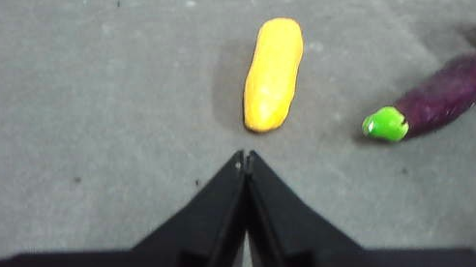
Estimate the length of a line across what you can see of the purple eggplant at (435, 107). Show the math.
Actual span ≈ 3.7 cm
Opposite edges: (419, 84), (446, 124)
Span in the image = √((446 − 419)² + (124 − 84)²) = 48 px
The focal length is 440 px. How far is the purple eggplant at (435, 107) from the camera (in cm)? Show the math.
Distance = focal length × actual span ÷ span in the image = 440 × 3.7 ÷ 48 = 33.9 cm
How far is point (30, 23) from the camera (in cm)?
40.9
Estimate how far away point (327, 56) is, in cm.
43.3
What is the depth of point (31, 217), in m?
0.241
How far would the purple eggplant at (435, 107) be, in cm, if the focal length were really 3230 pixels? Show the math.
Distance = focal length × actual span ÷ span in the image = 3230 × 3.7 ÷ 48 = 249.0 cm
